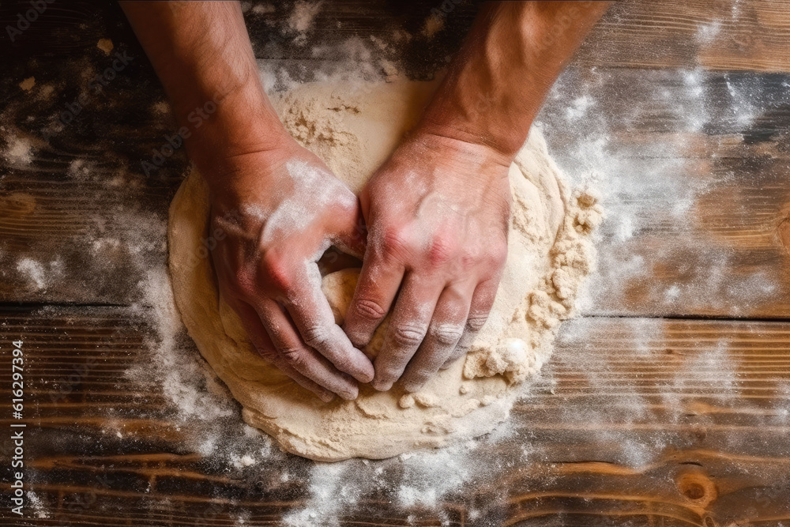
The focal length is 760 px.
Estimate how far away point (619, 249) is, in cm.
54.1
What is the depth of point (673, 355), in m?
0.533
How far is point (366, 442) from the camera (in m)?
0.507
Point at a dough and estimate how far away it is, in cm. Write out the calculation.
Location: (456, 388)
Opposite edges: (187, 328), (592, 252)
Span in pixels = √((592 − 187)² + (328 − 252)²) = 412 px
Real span ≈ 28.0 cm
Depth = focal length × real span ÷ span in pixels = 760 × 28.0 ÷ 412 = 51.7 cm
